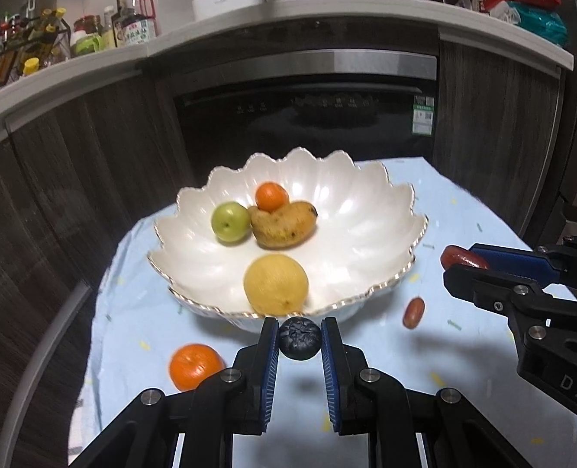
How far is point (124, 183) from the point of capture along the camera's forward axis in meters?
0.50

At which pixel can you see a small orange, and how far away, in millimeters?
(272,196), 336 millimeters

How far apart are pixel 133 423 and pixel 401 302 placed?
23.9 cm

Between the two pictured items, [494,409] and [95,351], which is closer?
[494,409]

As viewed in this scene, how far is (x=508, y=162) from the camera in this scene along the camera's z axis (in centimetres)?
44.0

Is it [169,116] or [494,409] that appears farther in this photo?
[169,116]

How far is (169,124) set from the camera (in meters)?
0.59

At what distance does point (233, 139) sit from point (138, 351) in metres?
0.51

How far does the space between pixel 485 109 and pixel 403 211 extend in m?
0.39

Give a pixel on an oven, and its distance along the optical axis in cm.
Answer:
(302, 110), 51.9 cm

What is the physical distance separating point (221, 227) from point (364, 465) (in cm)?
27.5

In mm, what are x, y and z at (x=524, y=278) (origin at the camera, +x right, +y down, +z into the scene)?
(101, 16, 80)

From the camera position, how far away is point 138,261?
12.72 inches

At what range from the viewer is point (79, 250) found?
38.8cm

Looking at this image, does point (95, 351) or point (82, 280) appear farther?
point (82, 280)

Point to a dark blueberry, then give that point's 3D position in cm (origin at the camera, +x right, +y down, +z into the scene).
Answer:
(300,338), at (0.5, 4.5, 11.0)

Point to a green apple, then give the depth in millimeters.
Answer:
(230, 221), 302 millimeters

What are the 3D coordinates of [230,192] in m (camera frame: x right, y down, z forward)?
(-0.080, -0.057, 0.357)

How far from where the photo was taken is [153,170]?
58.3 centimetres

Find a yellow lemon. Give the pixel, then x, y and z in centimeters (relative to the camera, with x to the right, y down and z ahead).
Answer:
(275,284), at (-1.0, 3.8, 20.2)

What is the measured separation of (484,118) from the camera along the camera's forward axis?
16.05 inches

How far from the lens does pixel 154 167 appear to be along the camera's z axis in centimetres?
58.5

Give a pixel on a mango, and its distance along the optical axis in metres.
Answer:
(285, 225), 0.290 metres
